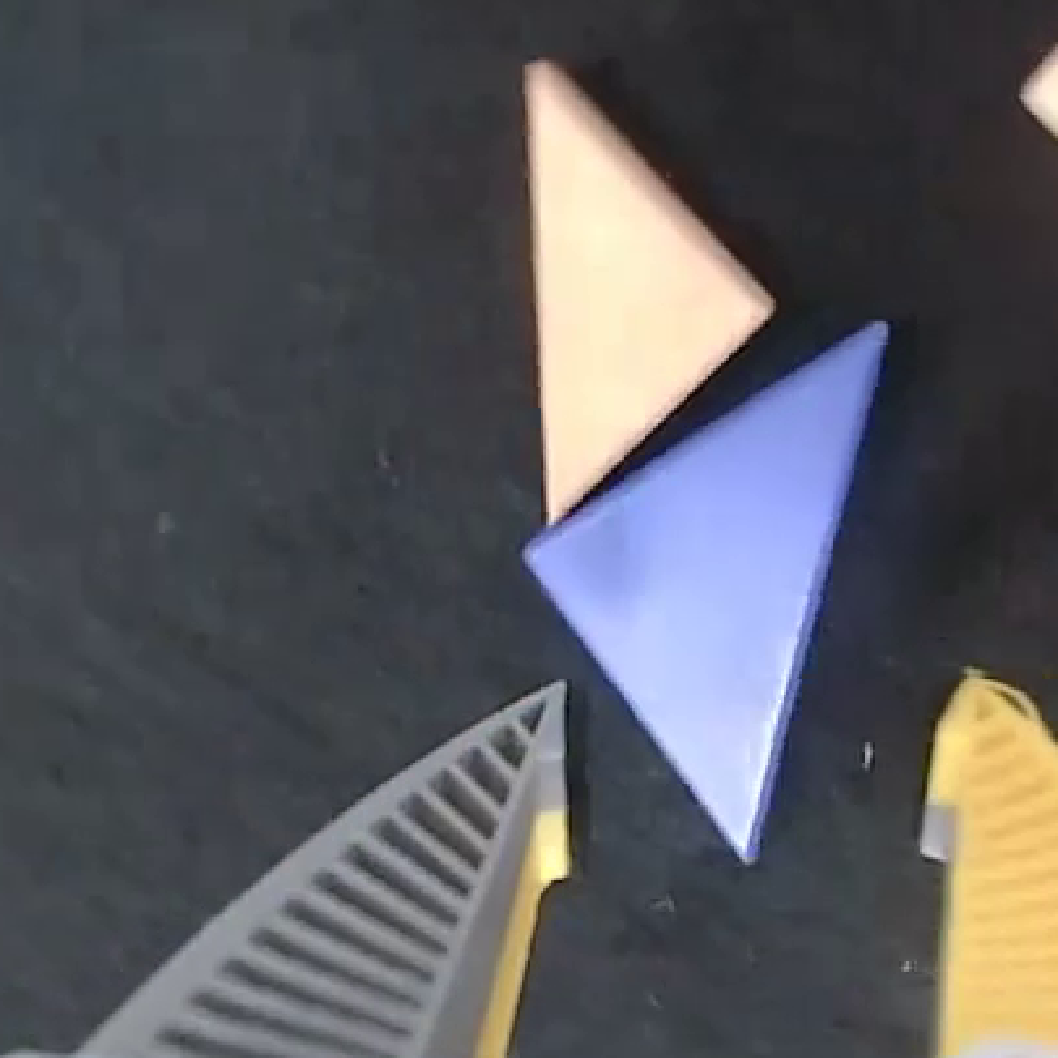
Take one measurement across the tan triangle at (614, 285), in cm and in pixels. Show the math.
Real size ≈ 2.4 cm
Opposite edges: (533, 290), (754, 279)
Size in the image = √((754 - 533)² + (290 - 279)²) = 221 px
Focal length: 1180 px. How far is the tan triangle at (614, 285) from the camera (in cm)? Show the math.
Depth = focal length · real size / size in the image = 1180 · 2.4 / 221 = 12.8 cm
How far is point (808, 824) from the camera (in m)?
0.15
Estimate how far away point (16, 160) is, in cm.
14.0
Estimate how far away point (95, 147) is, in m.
0.14
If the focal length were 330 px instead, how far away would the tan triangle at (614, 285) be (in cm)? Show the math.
Depth = focal length · real size / size in the image = 330 · 2.4 / 221 = 3.6 cm
